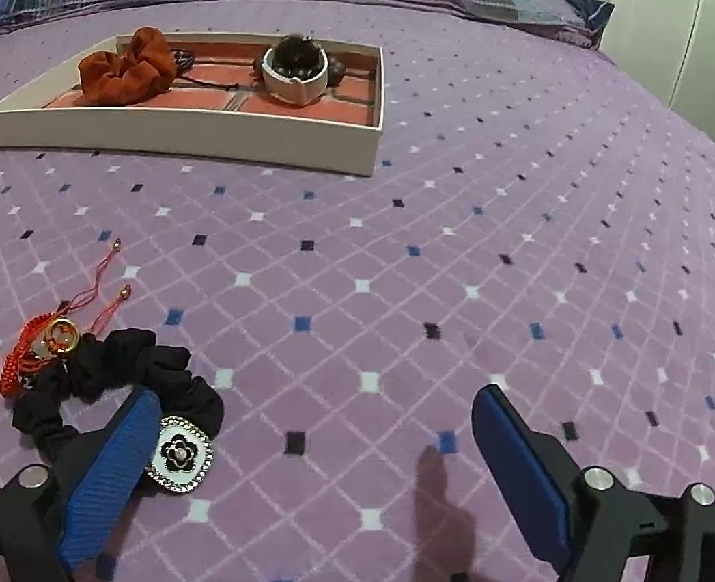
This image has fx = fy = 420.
- depth of the spot at pixel (255, 558) (cm): 10.4
- lens-to-spot at pixel (622, 463) distance (cm): 13.7
- farther from viewpoint the spot at pixel (153, 198) vs the spot at pixel (95, 89): spot at pixel (95, 89)
